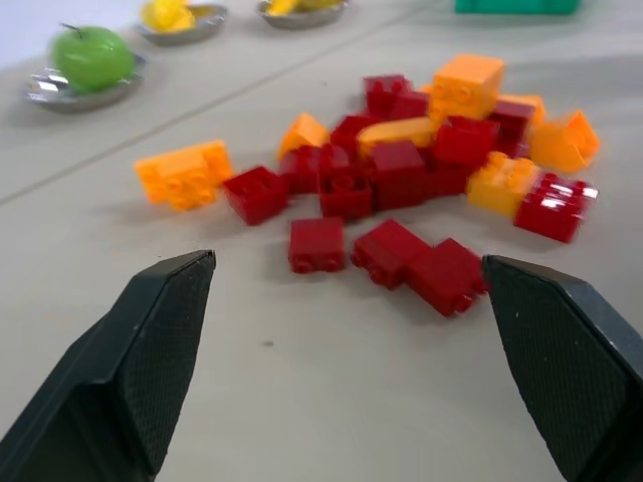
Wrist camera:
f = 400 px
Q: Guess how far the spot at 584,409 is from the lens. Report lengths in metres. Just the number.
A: 0.065
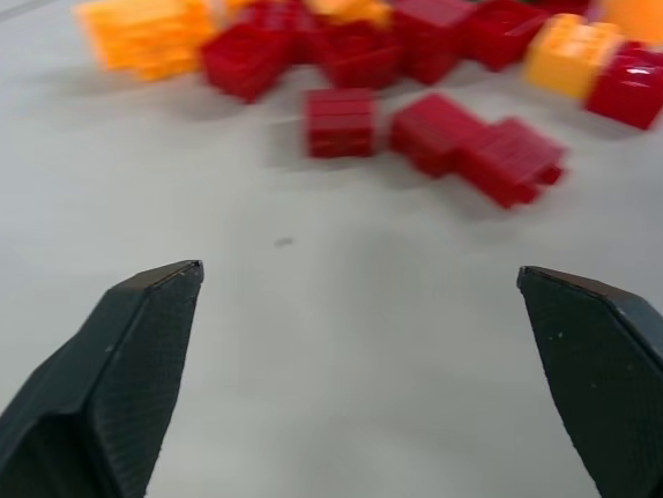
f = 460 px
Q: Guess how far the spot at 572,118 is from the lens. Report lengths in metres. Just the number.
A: 0.210
